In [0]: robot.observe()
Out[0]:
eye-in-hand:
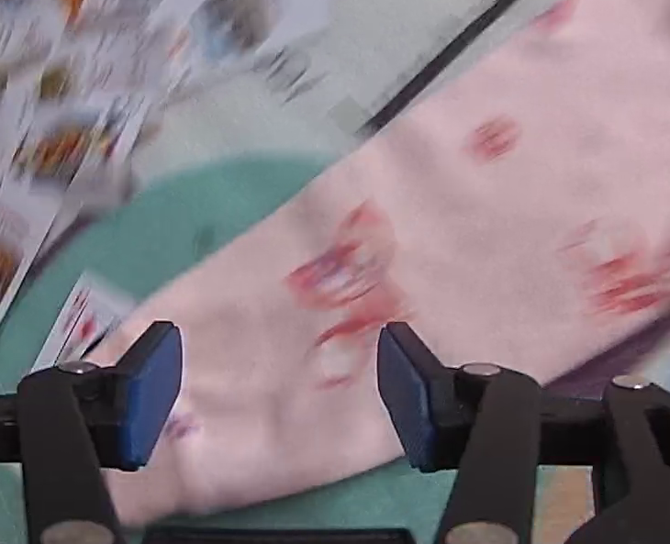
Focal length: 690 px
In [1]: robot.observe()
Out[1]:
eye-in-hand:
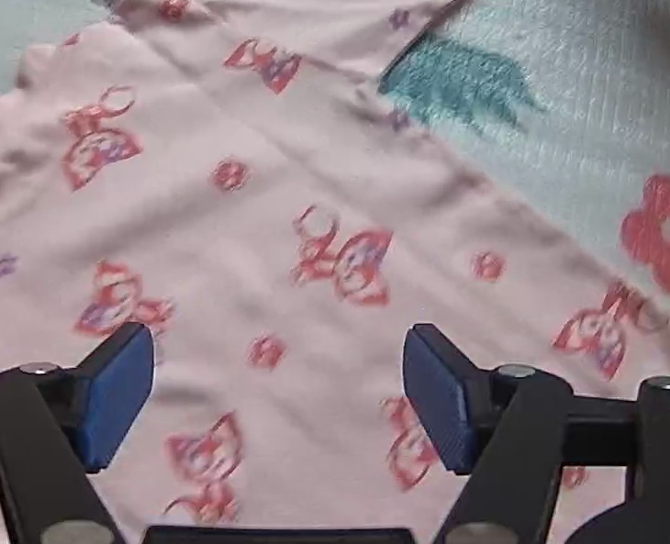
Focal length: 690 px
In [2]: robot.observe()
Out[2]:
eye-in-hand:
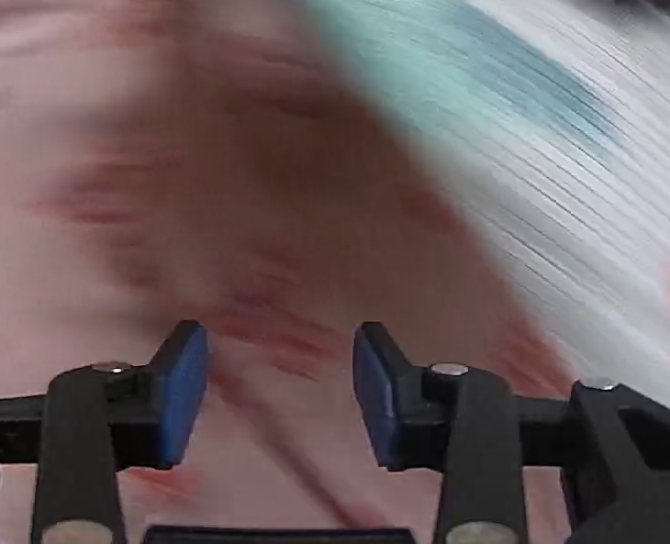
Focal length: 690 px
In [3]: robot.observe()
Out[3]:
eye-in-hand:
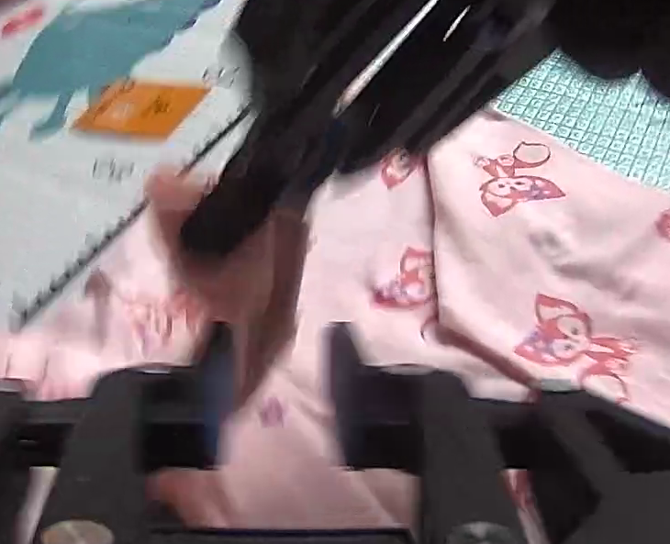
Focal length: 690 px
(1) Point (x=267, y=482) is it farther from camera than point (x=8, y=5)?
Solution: No.
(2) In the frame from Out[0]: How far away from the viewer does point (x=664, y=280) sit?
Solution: Roughly 7.4 in.
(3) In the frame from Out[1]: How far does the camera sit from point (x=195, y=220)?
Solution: Roughly 12.3 in.
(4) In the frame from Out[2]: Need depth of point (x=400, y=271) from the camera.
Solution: Roughly 9.5 in.
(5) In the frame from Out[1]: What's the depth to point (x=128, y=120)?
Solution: Roughly 12.7 in.
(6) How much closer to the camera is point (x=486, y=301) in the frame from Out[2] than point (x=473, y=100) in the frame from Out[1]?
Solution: 3.4 in.
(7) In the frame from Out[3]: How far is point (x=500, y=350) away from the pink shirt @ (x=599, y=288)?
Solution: Roughly 2.0 in.
